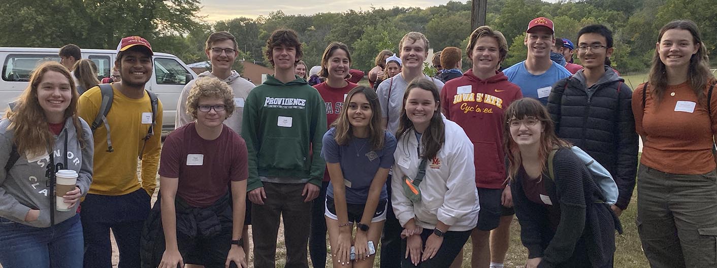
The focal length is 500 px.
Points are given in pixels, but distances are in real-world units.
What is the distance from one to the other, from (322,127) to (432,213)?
44.8 inches

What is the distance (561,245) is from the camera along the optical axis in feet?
9.31

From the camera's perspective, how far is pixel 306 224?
3857mm

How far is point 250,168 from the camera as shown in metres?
3.70

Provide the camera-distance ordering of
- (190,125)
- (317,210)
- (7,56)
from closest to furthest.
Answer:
(190,125) < (317,210) < (7,56)

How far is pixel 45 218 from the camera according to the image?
9.14 feet

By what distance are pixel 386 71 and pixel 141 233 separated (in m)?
4.09

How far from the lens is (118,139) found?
3318mm

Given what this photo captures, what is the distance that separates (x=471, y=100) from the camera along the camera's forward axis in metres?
3.72

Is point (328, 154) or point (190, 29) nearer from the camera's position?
point (328, 154)

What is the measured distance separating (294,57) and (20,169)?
1.97 meters

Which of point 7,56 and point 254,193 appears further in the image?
point 7,56

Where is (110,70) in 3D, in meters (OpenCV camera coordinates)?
(-5.83, -1.50, 11.79)

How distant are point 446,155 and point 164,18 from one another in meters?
26.0

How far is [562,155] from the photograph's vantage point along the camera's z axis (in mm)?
2750

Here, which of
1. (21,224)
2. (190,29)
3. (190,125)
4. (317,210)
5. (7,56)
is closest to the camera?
(21,224)

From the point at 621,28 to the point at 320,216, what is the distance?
214ft

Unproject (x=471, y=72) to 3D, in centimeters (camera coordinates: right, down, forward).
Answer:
(87, -47, 387)

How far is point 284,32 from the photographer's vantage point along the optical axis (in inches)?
157

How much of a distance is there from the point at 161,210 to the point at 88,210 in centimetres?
49

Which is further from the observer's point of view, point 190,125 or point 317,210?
point 317,210

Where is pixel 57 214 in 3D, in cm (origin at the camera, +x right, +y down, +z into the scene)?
(-172, 46, 286)

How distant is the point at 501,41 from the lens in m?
3.87
